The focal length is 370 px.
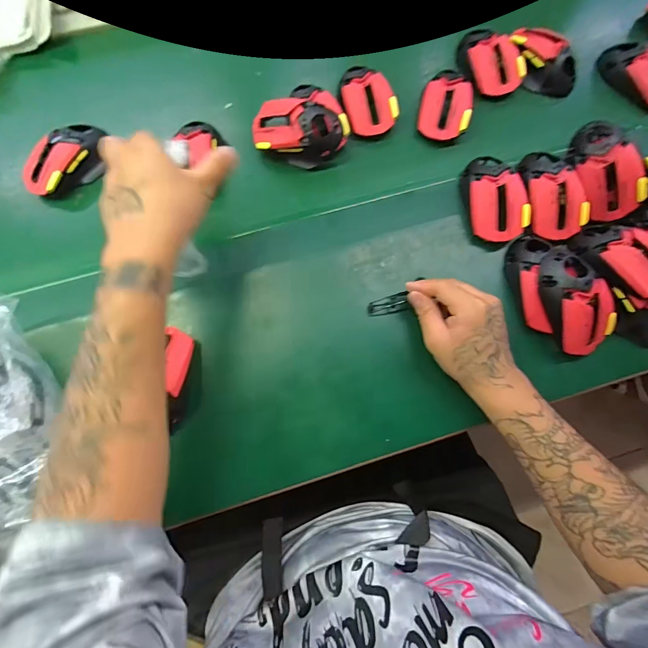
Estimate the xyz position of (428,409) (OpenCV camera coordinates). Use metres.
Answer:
(0.115, 0.094, 0.407)

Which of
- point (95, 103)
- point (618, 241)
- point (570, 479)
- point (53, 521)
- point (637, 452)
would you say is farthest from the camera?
point (637, 452)

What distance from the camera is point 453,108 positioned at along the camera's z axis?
0.48 m

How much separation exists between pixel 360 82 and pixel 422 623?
57.7cm

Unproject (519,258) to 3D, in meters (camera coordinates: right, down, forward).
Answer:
(0.226, -0.075, 0.430)

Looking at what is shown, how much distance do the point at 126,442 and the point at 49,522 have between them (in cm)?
6.4

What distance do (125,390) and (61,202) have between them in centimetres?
36.5

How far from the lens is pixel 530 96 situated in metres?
0.51

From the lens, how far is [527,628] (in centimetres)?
26.6

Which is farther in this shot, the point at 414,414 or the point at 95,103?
the point at 95,103

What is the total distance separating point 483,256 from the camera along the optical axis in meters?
0.46

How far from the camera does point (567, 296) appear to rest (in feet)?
1.29

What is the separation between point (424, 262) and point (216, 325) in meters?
0.27

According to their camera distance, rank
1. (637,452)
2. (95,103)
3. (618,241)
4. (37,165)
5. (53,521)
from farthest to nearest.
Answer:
(637,452) → (95,103) → (37,165) → (618,241) → (53,521)

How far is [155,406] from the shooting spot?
11.63 inches

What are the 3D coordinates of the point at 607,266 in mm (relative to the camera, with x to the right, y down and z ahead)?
(314, -64, 413)

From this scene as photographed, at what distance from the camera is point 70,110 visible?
1.992ft

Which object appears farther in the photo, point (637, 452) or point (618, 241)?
point (637, 452)

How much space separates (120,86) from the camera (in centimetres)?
62.7

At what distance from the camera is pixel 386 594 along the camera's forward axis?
1.012 feet

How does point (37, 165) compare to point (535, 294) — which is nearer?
point (535, 294)

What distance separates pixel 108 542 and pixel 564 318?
17.97 inches

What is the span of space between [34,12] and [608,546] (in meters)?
0.91
